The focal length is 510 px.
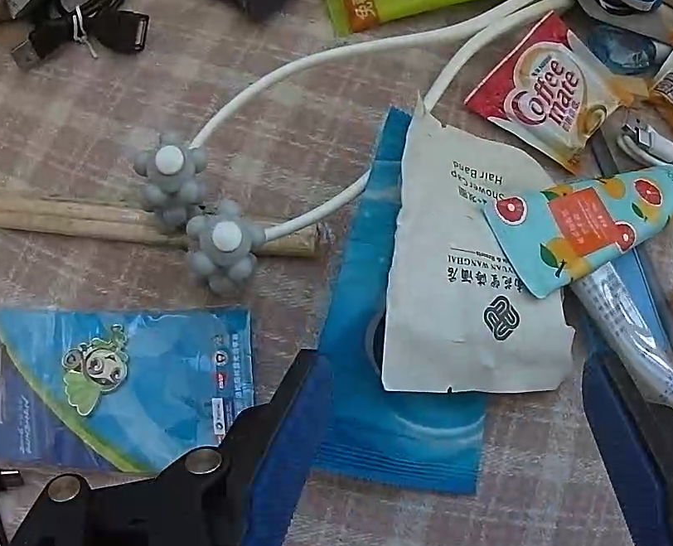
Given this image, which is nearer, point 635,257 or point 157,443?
point 157,443

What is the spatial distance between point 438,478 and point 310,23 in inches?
7.74

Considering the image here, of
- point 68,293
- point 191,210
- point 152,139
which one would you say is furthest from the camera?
point 152,139

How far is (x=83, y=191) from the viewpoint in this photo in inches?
7.32

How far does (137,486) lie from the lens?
0.274ft

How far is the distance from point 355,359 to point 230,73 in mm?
133

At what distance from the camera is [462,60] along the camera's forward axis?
0.185 m

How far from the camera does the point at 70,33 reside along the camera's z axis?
0.200m

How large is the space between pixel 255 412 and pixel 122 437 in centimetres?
8.4

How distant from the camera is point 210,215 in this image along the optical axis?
0.144m

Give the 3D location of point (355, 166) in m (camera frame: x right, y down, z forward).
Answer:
(0.007, -0.041, 0.195)

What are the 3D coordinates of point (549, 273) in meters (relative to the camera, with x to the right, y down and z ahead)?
(0.070, 0.001, 0.157)

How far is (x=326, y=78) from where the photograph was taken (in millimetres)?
207

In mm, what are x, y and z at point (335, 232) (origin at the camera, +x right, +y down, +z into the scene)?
(-1, -15, 185)

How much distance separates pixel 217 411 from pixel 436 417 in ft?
0.232

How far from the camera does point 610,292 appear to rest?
166mm

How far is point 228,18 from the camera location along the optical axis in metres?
0.214

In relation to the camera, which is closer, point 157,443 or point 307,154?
point 157,443

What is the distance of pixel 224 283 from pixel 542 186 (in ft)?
0.406

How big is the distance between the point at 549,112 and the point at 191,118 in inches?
6.00

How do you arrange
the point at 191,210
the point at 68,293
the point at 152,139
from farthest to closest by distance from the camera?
the point at 152,139 → the point at 68,293 → the point at 191,210

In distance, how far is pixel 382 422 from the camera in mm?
153
